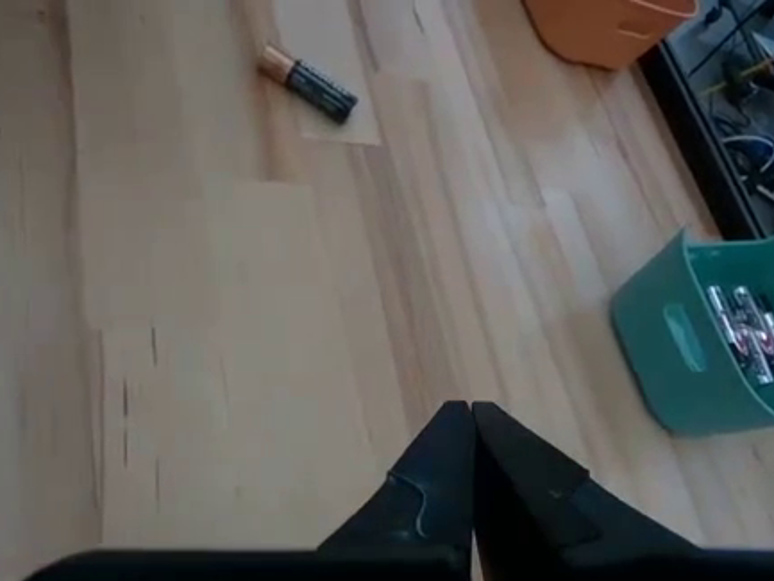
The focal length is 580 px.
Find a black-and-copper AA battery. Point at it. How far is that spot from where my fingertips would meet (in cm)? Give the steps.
Where the fingertips would meet: at (464, 424), depth ~ 10.9 cm
Black-and-copper AA battery: at (283, 68), depth ~ 26.8 cm
Ahead = object depth - fingertip depth = 26.8 - 10.9 = 15.9 cm
Right of the fingertips ~ -6.8 cm
Down from the fingertips ~ -13.7 cm
Distance = sqrt(ahead**2 + right**2 + down**2) = sqrt(15.9**2 + (-6.8)**2 + (-13.7)**2) = 22.1 cm
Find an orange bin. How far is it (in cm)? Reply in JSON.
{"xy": [601, 33], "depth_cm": 37.7}
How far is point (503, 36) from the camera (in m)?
0.377
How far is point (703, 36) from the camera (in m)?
2.726
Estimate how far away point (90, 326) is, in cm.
19.3
